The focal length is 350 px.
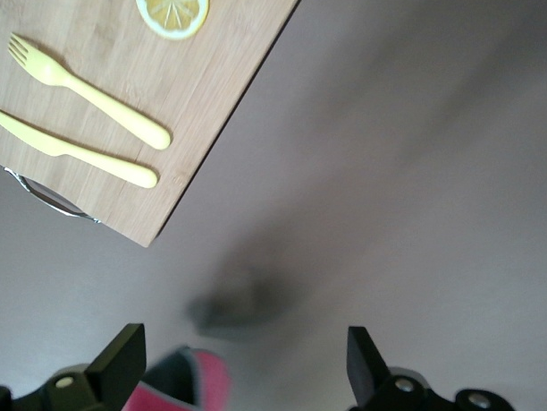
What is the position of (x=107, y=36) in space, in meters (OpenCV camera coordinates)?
(-0.140, -0.142, 0.289)

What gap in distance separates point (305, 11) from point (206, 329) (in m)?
0.393

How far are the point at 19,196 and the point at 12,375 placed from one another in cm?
38.5

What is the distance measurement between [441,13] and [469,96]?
0.232 feet

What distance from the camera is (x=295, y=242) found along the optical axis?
1.254 ft

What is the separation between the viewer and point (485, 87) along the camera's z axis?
0.285 m

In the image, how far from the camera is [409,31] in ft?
0.893

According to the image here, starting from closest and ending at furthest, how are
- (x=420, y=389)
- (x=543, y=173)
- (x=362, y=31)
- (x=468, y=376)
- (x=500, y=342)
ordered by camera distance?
(x=420, y=389), (x=362, y=31), (x=543, y=173), (x=500, y=342), (x=468, y=376)

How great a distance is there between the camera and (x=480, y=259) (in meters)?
0.365

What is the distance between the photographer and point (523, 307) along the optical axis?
0.388 meters

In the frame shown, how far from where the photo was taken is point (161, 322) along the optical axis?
0.472m

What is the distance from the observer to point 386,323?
42.5 centimetres

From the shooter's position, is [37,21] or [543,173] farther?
[543,173]

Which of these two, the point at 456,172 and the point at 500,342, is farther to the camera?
the point at 500,342

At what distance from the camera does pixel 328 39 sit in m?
0.282

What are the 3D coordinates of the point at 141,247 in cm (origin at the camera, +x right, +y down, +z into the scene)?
(-15.8, 5.0, 41.3)

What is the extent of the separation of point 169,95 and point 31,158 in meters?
0.173

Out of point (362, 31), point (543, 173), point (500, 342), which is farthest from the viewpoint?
point (500, 342)

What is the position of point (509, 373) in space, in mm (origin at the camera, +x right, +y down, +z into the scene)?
(303, 216, 440)

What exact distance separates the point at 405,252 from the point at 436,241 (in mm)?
33

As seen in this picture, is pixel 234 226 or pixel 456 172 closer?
pixel 456 172

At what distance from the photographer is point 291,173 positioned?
34.3 cm

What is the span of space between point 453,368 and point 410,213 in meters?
0.248
